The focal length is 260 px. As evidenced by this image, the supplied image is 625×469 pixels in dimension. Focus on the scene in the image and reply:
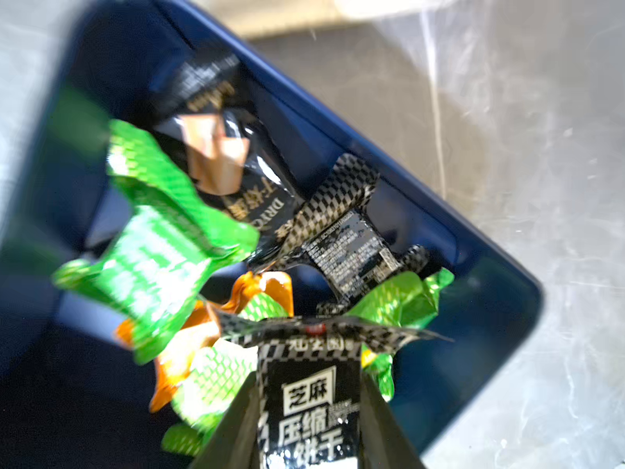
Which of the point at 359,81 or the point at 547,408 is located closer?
the point at 359,81

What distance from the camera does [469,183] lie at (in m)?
0.161

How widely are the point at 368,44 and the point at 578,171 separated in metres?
0.157

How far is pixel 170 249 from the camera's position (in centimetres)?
11.1

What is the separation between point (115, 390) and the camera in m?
0.153

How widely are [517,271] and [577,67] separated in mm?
126

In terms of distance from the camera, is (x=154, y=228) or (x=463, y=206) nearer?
(x=154, y=228)

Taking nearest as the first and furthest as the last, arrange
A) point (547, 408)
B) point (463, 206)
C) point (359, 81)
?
point (359, 81)
point (463, 206)
point (547, 408)

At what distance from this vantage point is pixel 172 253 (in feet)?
0.364

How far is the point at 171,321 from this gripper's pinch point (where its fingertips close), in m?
0.067

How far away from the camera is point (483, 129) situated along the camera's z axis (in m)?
0.152

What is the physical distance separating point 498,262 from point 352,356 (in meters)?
0.089

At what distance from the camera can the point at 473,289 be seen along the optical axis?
0.145 m

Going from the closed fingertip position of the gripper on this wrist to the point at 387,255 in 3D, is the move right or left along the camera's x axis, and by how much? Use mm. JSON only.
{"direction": "right", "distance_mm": 41}

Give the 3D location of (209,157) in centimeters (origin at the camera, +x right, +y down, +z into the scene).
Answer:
(-4.3, -3.0, 10.8)

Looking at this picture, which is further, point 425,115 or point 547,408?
point 547,408

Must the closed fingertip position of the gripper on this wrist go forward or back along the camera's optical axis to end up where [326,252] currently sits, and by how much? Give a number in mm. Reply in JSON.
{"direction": "forward", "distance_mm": 40}

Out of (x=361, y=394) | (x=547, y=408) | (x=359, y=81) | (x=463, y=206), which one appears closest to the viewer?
(x=361, y=394)

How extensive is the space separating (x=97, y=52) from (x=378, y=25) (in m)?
0.114

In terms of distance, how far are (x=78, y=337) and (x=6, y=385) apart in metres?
0.029

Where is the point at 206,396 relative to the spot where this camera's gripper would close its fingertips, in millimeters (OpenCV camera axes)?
(-52, 26, 38)

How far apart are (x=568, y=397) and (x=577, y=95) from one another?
252 mm

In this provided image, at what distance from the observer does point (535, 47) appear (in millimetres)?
144

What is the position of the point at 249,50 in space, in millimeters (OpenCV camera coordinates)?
(-17, -46, 70)

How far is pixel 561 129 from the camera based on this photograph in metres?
0.162

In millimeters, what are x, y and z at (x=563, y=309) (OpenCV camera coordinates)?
(195, 55, 212)

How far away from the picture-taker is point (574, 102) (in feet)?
0.519
